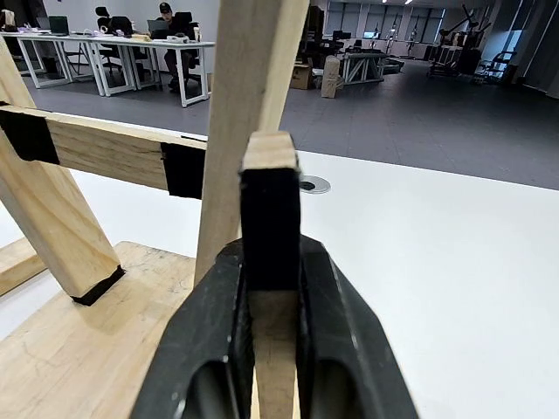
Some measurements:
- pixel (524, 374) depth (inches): 8.1
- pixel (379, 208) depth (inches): 15.5
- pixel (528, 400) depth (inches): 7.4
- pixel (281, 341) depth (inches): 3.0
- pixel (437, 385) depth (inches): 7.7
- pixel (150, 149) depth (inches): 5.6
